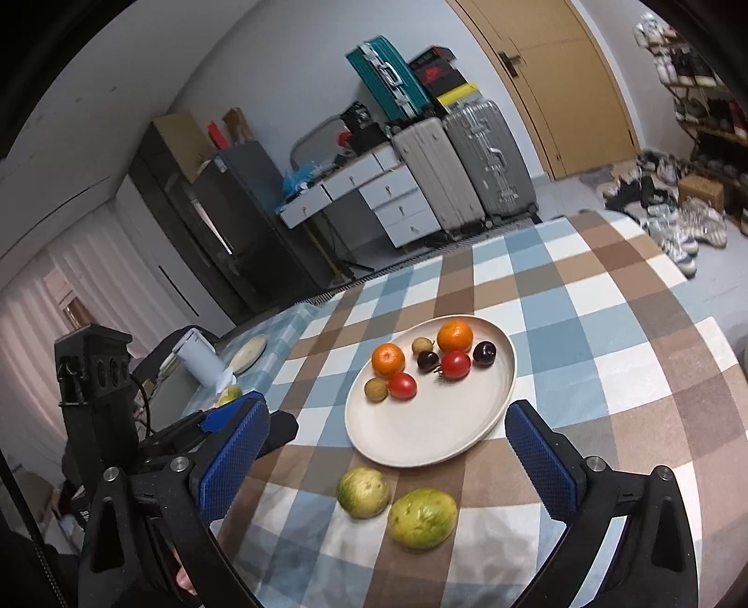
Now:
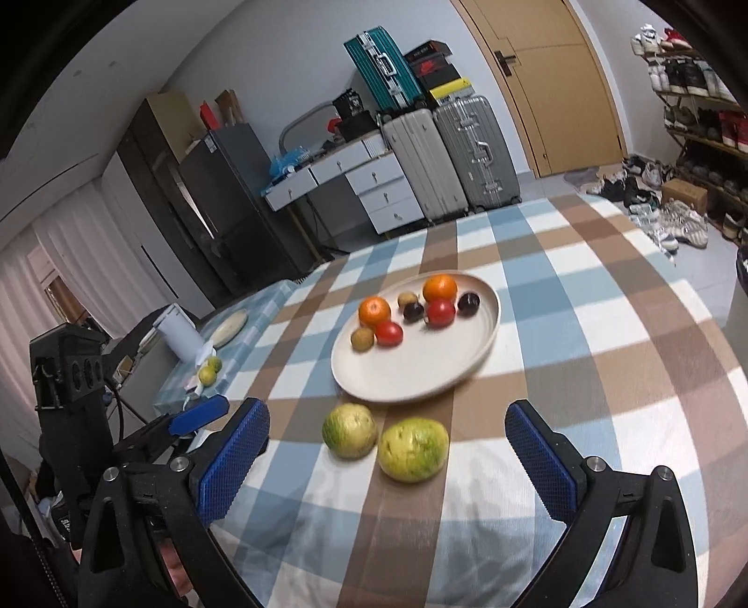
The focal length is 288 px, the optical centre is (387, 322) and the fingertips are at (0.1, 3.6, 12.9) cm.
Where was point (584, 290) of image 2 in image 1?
[605, 335]
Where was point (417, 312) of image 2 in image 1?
[431, 361]
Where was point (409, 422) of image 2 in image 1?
[418, 495]
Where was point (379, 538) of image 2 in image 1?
[390, 591]
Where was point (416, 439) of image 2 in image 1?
[423, 516]
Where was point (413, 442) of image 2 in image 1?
[420, 518]
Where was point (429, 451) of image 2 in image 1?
[435, 526]
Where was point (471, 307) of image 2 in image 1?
[487, 359]
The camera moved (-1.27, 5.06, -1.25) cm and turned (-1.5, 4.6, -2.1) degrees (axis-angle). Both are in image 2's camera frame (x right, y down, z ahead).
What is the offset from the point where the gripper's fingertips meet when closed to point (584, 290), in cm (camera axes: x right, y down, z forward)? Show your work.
Match in image 1: (605, 335)
Lens distortion: too large to triangulate
Depth ≈ 26.2 cm
Right of the camera ≈ 21.8 cm
Down from the camera ≈ -3.6 cm
Offset = (right, down, depth) - fingertips = (21.8, -3.6, 26.2) - (0.1, 3.6, 12.9) = (21.7, -7.2, 13.3) cm
Between the fingers? no
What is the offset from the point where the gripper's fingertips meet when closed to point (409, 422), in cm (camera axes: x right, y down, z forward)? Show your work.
Match in image 1: (418, 495)
Lens distortion: too large to triangulate
Depth ≈ 19.5 cm
Right of the camera ≈ 1.6 cm
Down from the camera ≈ 7.0 cm
Offset = (right, down, depth) - fingertips = (1.6, 7.0, 19.5) - (0.1, 3.6, 12.9) = (1.5, 3.4, 6.6) cm
Between the fingers? no
